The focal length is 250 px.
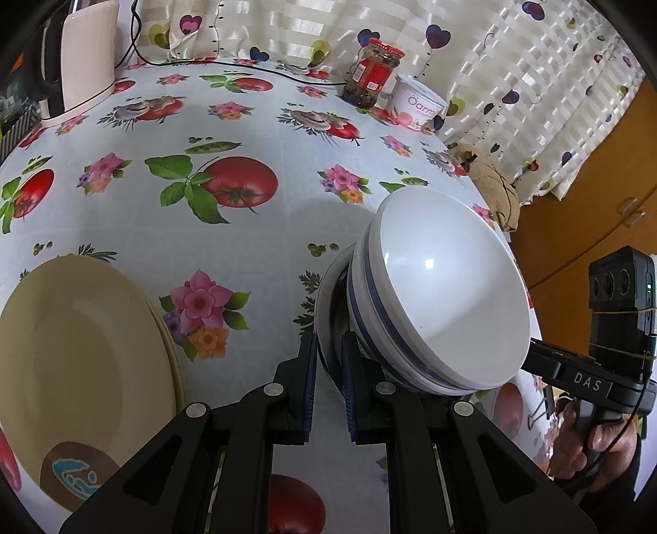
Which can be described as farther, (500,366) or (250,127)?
(250,127)

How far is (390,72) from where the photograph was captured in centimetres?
31.5

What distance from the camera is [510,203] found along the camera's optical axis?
56.1 cm

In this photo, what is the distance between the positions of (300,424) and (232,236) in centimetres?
14.2

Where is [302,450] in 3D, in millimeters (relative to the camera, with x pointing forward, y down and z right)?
(123, 103, -14)

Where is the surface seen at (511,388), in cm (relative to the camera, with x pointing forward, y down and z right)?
(20.2, 12.3, 20.2)

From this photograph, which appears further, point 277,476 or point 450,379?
point 277,476

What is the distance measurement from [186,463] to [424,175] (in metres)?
0.38

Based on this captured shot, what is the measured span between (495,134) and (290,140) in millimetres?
763

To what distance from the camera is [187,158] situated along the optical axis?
7.49 inches

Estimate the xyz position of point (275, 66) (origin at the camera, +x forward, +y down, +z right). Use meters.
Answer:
(0.373, -0.423, -0.104)

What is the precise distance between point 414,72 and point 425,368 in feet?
2.09

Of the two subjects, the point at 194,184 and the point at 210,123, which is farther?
the point at 210,123

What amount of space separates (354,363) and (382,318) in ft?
0.07

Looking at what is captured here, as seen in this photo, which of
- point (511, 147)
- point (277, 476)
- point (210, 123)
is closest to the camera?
point (277, 476)

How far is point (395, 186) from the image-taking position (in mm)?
278

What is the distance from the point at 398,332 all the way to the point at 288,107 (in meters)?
0.34

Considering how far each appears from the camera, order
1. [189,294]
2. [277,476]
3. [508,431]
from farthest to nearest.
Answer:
1. [508,431]
2. [189,294]
3. [277,476]

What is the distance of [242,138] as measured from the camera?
0.743 feet

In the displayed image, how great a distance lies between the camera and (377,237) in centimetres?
10.1

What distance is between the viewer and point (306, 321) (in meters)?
0.16

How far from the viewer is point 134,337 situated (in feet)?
0.31

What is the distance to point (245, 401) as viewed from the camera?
70 millimetres
